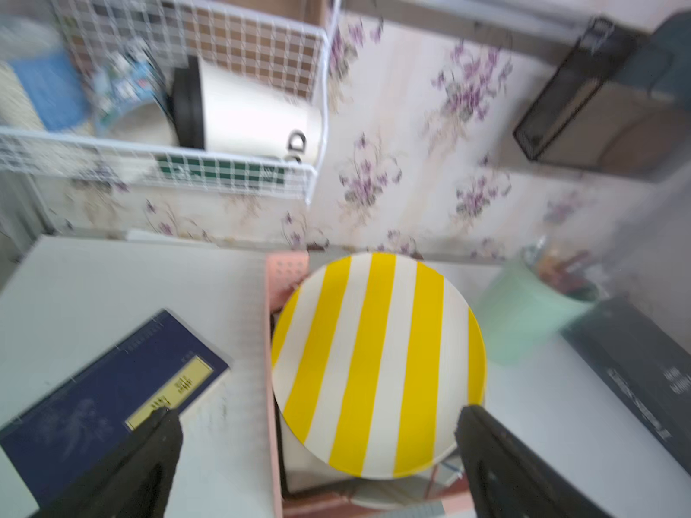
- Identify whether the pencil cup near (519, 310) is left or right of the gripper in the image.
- The answer is right.
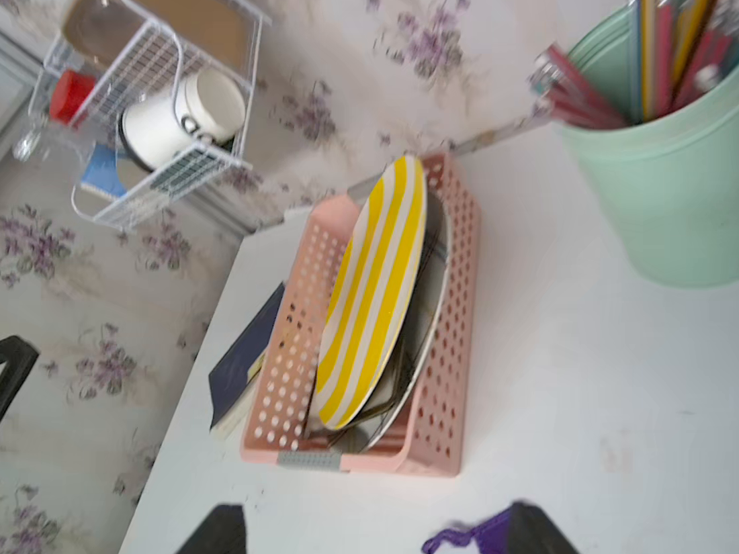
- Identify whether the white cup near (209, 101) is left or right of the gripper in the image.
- The answer is left.
